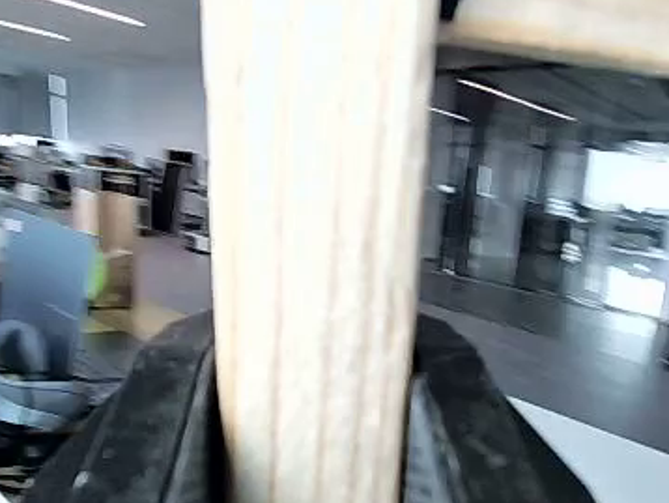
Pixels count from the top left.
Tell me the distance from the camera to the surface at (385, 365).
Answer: 2.6 inches
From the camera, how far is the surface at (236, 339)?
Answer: 2.6 inches
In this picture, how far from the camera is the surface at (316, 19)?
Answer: 2.5 inches
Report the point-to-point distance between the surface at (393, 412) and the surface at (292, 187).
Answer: 1.1 inches
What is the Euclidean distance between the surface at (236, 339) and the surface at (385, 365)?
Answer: 0.7 inches
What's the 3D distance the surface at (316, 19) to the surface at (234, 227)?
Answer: 0.9 inches
